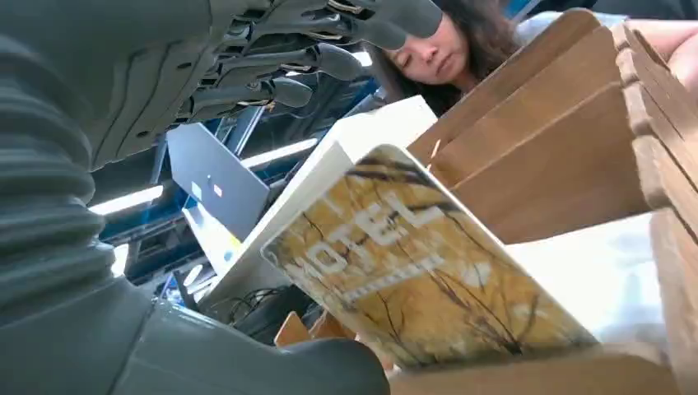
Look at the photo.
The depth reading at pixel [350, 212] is 3 inches.
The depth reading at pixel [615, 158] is 4 inches.
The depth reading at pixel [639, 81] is 4 inches.
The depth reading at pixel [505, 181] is 5 inches.
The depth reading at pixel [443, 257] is 3 inches.
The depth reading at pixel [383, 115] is 19 inches.
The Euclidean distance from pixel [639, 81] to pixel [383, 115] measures 16 inches.
